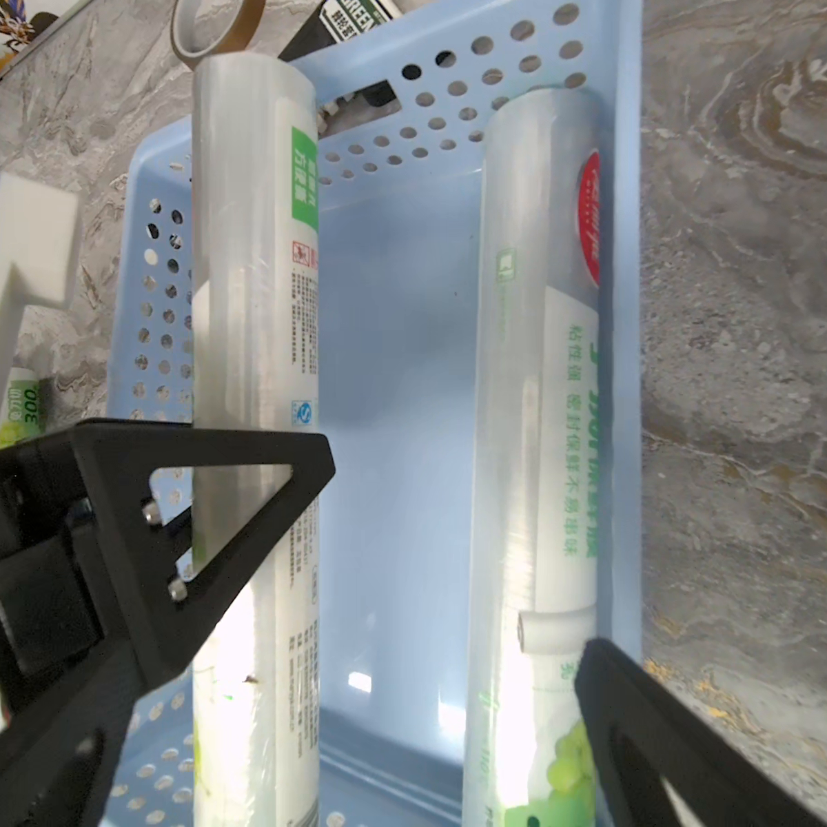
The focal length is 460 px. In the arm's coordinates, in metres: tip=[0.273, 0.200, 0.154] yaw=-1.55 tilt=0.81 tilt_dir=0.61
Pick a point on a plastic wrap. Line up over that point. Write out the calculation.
Plastic wrap: pixel (536, 371)
Going straight down, the gripper lands at: (498, 590)
Error right in the image: about 0.022 m
Error up in the image: about 0.078 m
Image right, in the arm's axes = (cos(yaw), sin(yaw)) = (cos(-1.55), sin(-1.55)) = (0.021, -1.000)
Image up, in the arm's axes = (-sin(yaw), cos(yaw)) = (1.000, 0.021)
Move = error right * image right + error up * image up = 0.022 * (0.021, -1.000) + 0.078 * (1.000, 0.021) = (0.078, -0.020) m
Target = tip + move = (0.273, 0.200) + (0.078, -0.020) = (0.351, 0.180) m
Distance to move = sqrt(0.078^2 + (-0.020)^2) = 0.081 m
Already lined up (within 0.02 m)? 0.081 >= 0.02, so no
